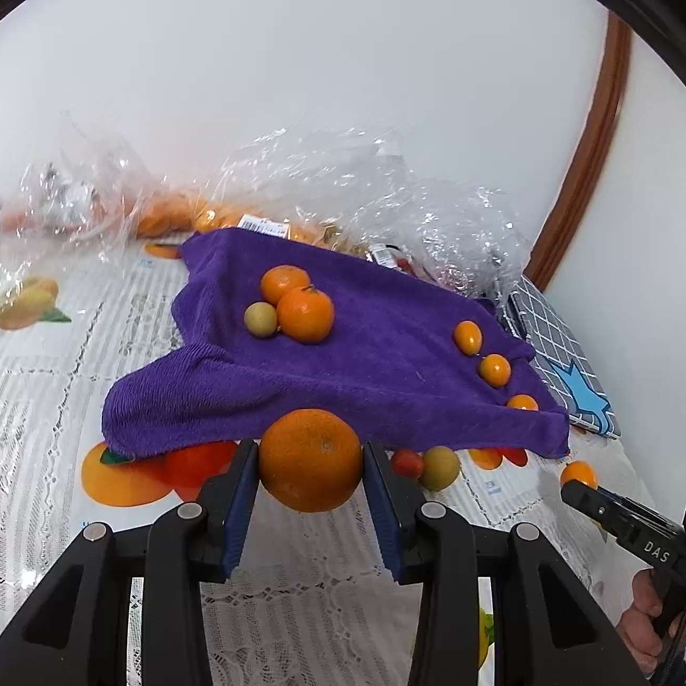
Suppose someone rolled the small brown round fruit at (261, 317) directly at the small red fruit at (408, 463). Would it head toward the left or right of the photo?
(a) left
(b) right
b
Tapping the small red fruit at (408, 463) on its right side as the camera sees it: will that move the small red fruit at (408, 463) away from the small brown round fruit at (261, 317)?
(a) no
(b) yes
a
